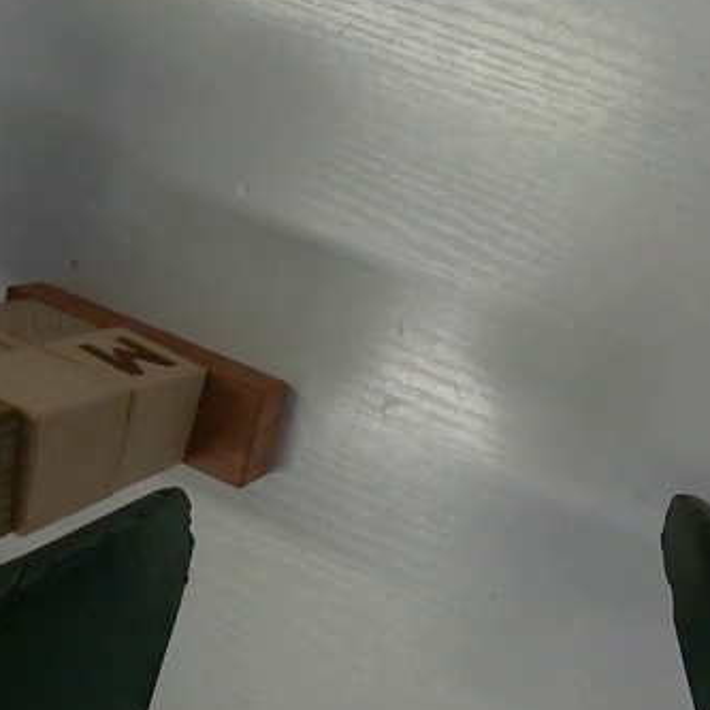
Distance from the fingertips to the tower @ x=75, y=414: 85 millimeters.
